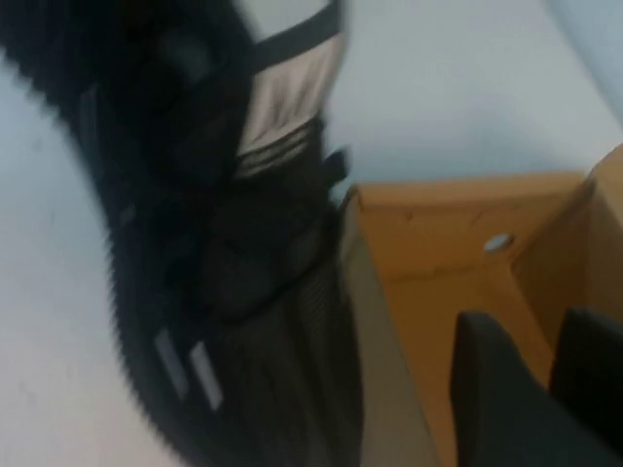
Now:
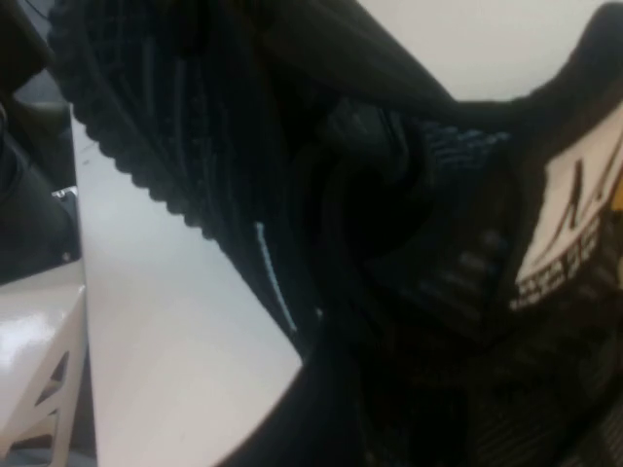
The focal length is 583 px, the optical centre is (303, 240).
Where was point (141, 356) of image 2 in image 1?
out of view
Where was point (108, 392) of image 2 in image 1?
out of view
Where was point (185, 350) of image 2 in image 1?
out of view
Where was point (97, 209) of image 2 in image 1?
out of view
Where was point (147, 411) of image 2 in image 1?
out of view
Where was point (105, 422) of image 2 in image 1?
out of view
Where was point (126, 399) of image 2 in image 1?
out of view
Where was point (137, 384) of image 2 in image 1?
out of view
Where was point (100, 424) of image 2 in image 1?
out of view
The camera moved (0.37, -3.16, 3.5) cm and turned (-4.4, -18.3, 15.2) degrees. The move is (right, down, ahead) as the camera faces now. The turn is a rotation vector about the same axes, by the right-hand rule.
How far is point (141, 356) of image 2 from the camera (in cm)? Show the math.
In image 1: out of view, so can't triangulate
Depth ≈ 46.2 cm
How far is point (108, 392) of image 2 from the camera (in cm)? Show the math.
In image 1: out of view, so can't triangulate
Depth ≈ 45.9 cm
